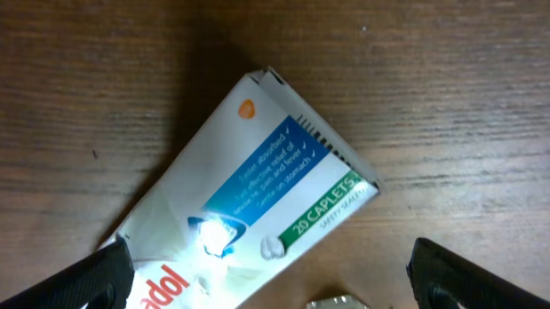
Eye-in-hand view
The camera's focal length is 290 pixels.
In this image, the depth of pixel (374,125) is roughly 104 millimeters.
The range from the camera to pixel (30,244) is 121 millimeters.
Between pixel (374,125) and pixel (30,263), the distance is 156 millimeters.
The depth of pixel (51,116) is 97 millimeters.
Straight-line distance, pixel (498,168) to pixel (272,184): 96 millimeters.
Between pixel (203,252) and pixel (498,168), the one closer to the camera is pixel (203,252).
Pixel (272,184) lies at roughly 81 millimeters from the camera.
The straight-line distance between pixel (203,252) and pixel (30,244) is 86 millimeters.
